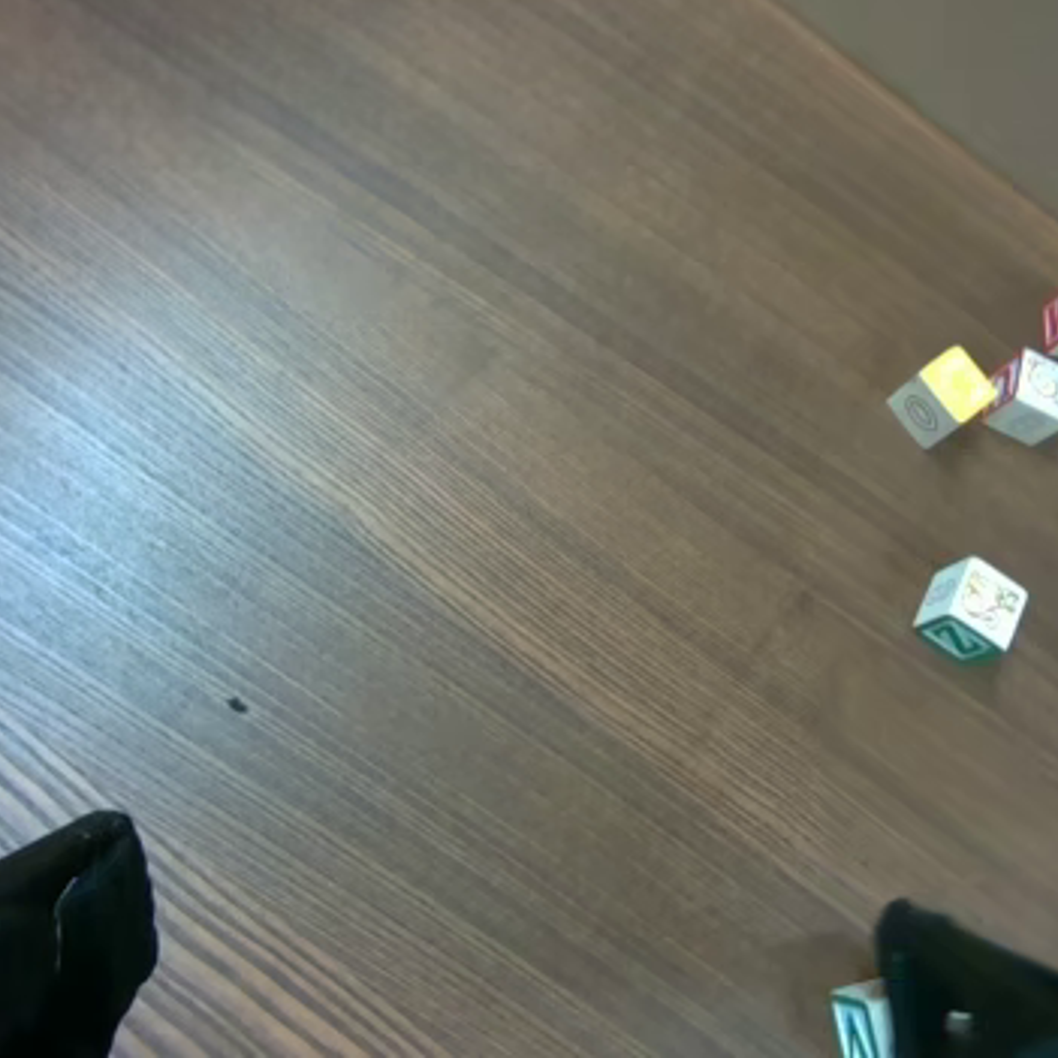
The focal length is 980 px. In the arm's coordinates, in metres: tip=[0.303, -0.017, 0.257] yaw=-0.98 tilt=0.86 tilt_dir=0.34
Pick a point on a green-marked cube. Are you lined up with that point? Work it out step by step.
Green-marked cube: at (978, 601)
Where the gripper would land if lowered vertically: (408, 888)
Error right in the picture ≈ 0.218 m
Error up in the picture ≈ 0.113 m
Picture right, in the arm's axes = (cos(yaw), sin(yaw)) = (cos(-0.98), sin(-0.98)) = (0.557, -0.830)
Picture up, in the arm's axes = (-sin(yaw), cos(yaw)) = (0.830, 0.557)
Move = error right · picture right + error up · picture up = 0.218 · (0.557, -0.830) + 0.113 · (0.830, 0.557) = (0.215, -0.118) m
Goal = tip + move = (0.303, -0.017) + (0.215, -0.118) = (0.518, -0.135) m
Distance to move = √(0.215² + (-0.118)²) = 0.245 m
Lined up (within 0.02 m)? 0.245 ≥ 0.02, so no
